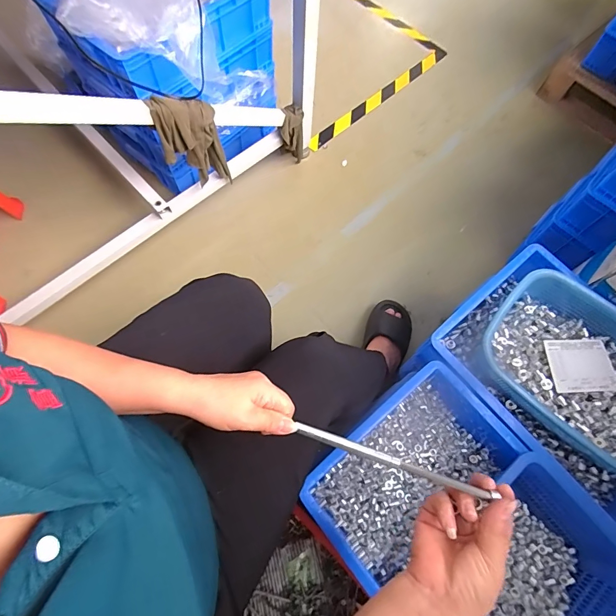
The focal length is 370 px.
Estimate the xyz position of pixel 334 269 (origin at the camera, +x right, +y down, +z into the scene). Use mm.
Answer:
(73, -104, 986)

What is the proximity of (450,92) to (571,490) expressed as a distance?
1.26 m

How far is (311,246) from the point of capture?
104.2 cm

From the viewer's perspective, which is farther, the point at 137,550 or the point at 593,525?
the point at 593,525

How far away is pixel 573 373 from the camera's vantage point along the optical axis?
2.044 feet

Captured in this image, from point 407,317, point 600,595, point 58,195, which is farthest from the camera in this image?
point 58,195

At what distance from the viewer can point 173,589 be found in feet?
0.71

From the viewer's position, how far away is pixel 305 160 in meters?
1.14

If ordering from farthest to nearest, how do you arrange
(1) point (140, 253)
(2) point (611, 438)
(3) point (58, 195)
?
(3) point (58, 195) → (1) point (140, 253) → (2) point (611, 438)

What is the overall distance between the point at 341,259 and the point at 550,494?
2.192 feet

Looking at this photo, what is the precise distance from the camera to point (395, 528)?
1.880ft

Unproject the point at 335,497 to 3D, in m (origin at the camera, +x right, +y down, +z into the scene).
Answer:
(0.043, 0.300, 0.579)

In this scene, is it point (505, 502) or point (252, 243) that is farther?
point (252, 243)

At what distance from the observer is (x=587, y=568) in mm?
554

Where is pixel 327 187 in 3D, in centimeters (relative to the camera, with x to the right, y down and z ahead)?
(5.9, -36.4, 110.8)

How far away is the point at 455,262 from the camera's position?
105.2cm

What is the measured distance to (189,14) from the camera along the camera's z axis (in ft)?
2.27

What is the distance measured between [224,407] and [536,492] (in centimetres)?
52.2

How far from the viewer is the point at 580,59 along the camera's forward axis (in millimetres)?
1184

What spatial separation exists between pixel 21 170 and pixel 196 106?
780 mm

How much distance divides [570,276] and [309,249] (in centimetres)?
61.2

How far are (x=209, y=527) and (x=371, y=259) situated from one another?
758 millimetres

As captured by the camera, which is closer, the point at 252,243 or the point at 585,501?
the point at 585,501
